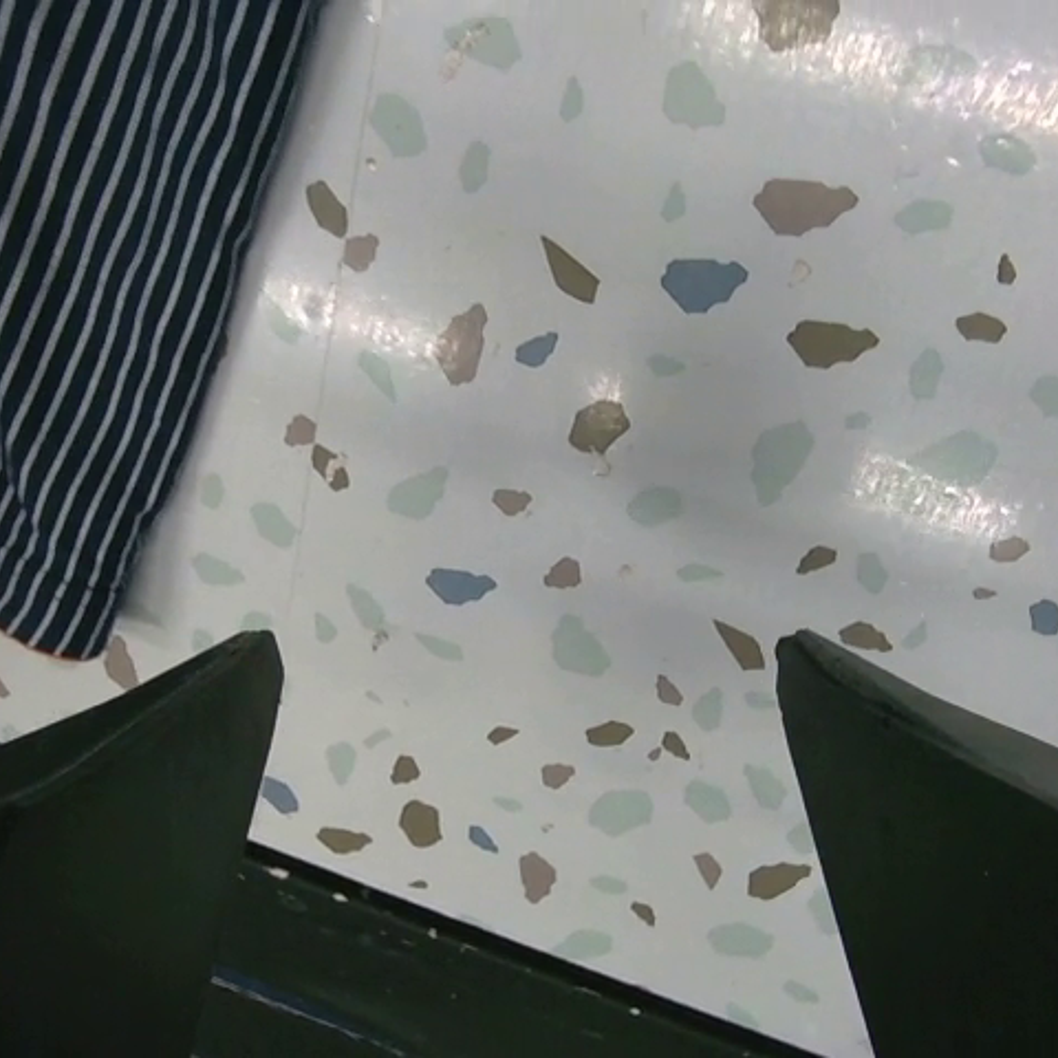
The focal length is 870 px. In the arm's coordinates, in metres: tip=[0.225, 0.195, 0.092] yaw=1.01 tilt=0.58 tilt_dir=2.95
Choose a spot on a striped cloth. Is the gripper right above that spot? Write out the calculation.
Striped cloth: at (84, 144)
Going straight down, the gripper lands at: (600, 506)
Offset right in the image ≈ -0.121 m
Offset up in the image ≈ 0.088 m
Image right, in the arm's axes = (cos(yaw), sin(yaw)) = (cos(1.01), sin(1.01)) = (0.532, 0.847)
Image up, in the arm's axes = (-sin(yaw), cos(yaw)) = (-0.847, 0.532)
Move = offset right * image right + offset up * image up = -0.121 * (0.532, 0.847) + 0.088 * (-0.847, 0.532) = (-0.139, -0.056) m
New position = tip + move = (0.225, 0.195) + (-0.139, -0.056) = (0.086, 0.139) m
Distance to move = sqrt((-0.139)^2 + (-0.056)^2) = 0.150 m
Lined up (within 0.02 m)? 0.150 >= 0.02, so no
